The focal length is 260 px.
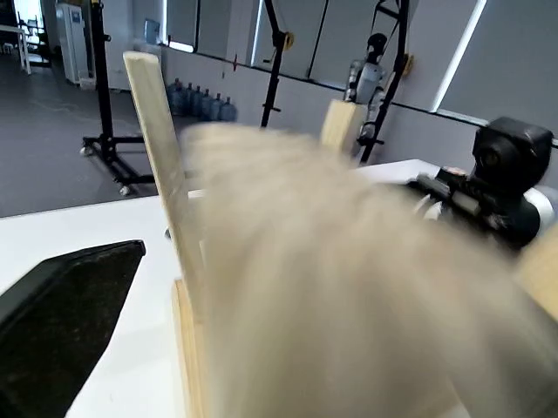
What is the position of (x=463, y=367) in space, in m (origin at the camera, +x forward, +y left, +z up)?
(0.073, -0.051, -0.039)

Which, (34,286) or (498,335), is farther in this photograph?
(498,335)

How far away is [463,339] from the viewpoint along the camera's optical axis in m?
0.077

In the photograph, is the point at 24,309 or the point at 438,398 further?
the point at 438,398

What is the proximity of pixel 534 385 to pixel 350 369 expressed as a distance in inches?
1.89

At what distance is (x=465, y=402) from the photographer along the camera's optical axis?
71 mm

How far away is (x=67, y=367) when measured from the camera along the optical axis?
56mm

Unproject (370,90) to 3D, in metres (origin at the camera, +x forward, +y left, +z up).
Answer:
(1.979, -0.688, 1.029)

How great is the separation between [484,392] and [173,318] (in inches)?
10.65

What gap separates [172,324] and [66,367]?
0.238m

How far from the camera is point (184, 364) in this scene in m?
0.237

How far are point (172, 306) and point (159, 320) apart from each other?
0.021m

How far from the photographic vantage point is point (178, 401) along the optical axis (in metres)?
0.216

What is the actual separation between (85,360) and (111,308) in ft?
0.048

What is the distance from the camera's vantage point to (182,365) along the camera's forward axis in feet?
0.779

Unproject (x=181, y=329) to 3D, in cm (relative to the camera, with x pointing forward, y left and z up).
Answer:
(25.9, 9.4, -9.9)

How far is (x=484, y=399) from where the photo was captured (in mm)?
70

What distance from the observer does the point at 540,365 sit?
6.9cm

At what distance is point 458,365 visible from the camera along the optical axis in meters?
0.075
